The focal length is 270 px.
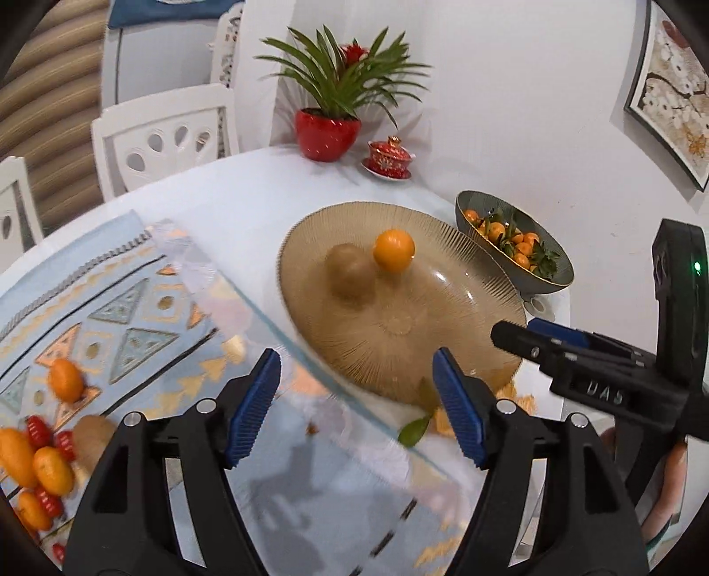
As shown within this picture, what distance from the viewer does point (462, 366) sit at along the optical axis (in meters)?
0.276

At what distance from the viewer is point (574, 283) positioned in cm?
50.0

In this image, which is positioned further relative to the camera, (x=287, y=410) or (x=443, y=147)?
(x=443, y=147)

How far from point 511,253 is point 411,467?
15.12 inches

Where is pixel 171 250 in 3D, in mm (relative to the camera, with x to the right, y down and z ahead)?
(-226, -42, 283)

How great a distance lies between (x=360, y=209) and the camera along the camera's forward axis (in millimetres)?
344

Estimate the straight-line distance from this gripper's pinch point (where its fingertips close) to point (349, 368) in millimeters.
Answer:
126

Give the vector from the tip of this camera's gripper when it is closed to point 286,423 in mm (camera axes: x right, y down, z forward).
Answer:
(-55, 78, 65)

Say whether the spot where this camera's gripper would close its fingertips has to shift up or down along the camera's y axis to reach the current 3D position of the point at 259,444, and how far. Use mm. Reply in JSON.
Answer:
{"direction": "down", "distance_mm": 90}

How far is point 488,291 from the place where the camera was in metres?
0.324

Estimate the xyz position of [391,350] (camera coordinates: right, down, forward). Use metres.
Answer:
(0.040, 0.071, 0.284)

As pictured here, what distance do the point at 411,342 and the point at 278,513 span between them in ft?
0.732

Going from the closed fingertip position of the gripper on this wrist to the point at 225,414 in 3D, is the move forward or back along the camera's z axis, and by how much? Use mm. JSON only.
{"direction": "back", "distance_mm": 60}

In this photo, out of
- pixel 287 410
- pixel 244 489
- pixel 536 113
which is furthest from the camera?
pixel 536 113

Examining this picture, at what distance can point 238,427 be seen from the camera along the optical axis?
0.067 metres

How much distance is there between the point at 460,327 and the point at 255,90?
2.382ft

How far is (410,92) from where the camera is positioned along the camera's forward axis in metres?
0.533

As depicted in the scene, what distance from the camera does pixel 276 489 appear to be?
156 millimetres

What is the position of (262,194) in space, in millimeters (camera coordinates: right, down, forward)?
(-161, -158, 447)

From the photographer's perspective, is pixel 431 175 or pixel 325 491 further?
pixel 431 175

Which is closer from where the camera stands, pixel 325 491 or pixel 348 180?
pixel 325 491

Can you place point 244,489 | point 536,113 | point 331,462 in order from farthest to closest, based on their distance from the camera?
point 536,113 → point 331,462 → point 244,489

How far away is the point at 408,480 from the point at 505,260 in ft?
1.030

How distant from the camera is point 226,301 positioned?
0.868ft

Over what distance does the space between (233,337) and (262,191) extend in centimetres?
31.5

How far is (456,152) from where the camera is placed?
0.552m

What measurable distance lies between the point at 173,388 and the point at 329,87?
58.9 cm
